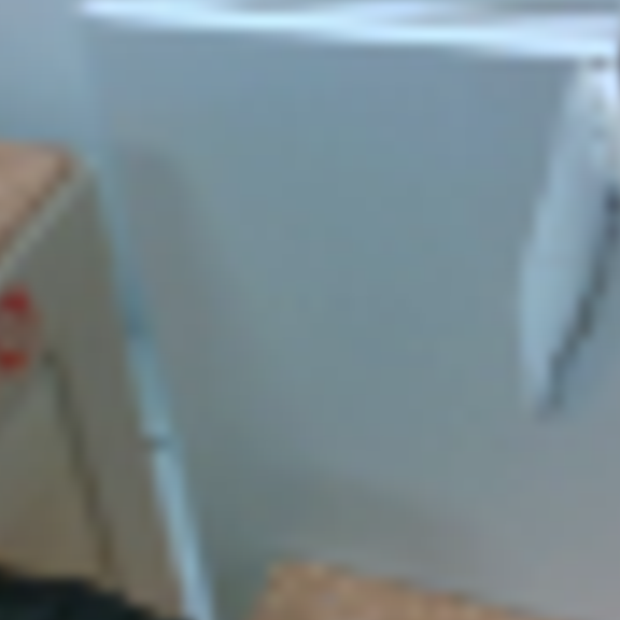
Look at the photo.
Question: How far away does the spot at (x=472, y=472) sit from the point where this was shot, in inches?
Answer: 20.3 inches

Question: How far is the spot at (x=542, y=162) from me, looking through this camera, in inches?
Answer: 17.1 inches

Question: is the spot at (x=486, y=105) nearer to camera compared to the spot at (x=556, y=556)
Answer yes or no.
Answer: Yes

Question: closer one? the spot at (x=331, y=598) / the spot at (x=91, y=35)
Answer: The spot at (x=91, y=35)

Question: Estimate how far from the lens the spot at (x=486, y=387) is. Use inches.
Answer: 19.3 inches

